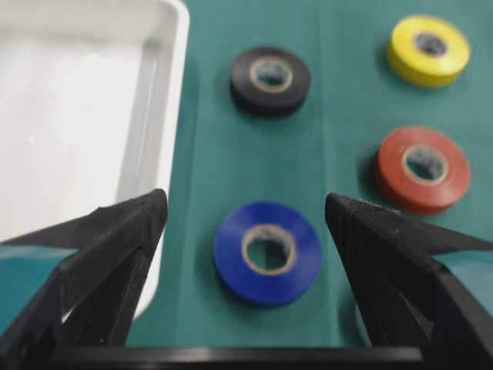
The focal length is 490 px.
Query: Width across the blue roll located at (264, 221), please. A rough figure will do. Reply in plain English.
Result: Looks like 7 cm.
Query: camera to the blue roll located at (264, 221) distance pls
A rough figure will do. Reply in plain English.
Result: About 35 cm from the camera.
